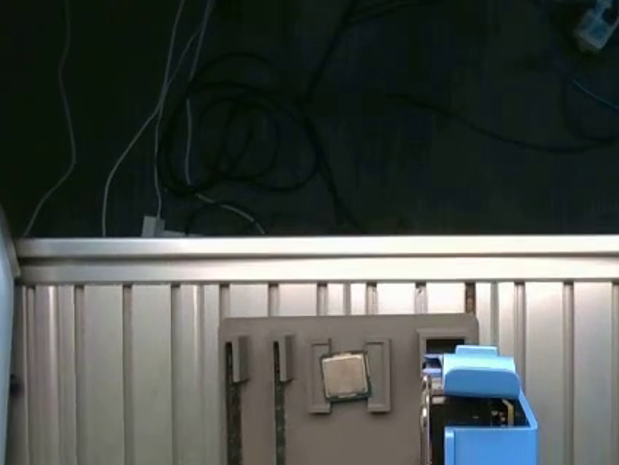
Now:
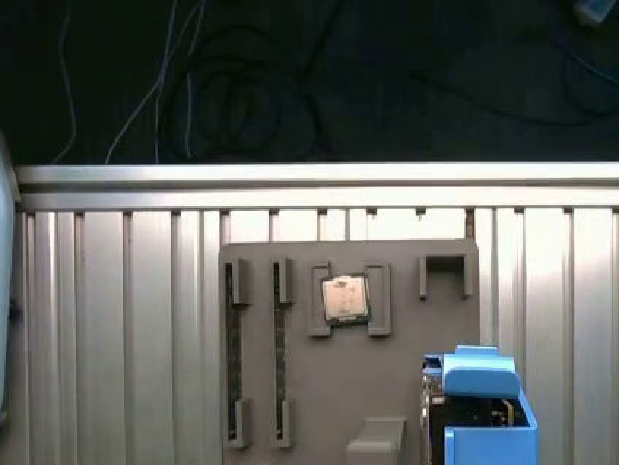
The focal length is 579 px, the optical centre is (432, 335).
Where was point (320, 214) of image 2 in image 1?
[320, 287]
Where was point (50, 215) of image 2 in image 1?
[50, 288]
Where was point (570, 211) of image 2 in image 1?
[570, 284]
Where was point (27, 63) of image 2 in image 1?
[26, 89]
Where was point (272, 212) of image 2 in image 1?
[271, 286]
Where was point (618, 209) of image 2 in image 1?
[618, 283]
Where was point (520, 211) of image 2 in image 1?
[520, 284]
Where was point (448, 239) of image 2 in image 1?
[449, 313]
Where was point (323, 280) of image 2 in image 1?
[323, 357]
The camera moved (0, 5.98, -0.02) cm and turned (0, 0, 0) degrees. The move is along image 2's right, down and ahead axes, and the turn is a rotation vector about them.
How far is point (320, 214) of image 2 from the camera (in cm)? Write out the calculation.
Match in image 1: (320, 287)
Lens distortion: small
With the camera's turn undone = (320, 287) rotated by (0, 0, 0) degrees = (320, 287)
Shift in y = 287 − 214 = 73 px
Pixels from centre = 287 − 335 = -48 px
Depth = (focal length × move down − pixels from centre × move ahead) / shift = (579 × 5.98 − (-48) × (-0.02)) / 73 = (3462.42 − 0.96) / 73 = 3461.46 / 73 = 47.4 cm
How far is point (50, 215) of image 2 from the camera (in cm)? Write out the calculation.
Match in image 1: (50, 288)
Lens distortion: small
With the camera's turn undone = (50, 288) rotated by (0, 0, 0) degrees = (50, 288)
Shift in y = 288 − 215 = 73 px
Pixels from centre = 288 − 335 = -47 px
Depth = (focal length × move down − pixels from centre × move ahead) / shift = (579 × 5.98 − (-47) × (-0.02)) / 73 = (3462.42 − 0.94) / 73 = 3461.48 / 73 = 47.4 cm
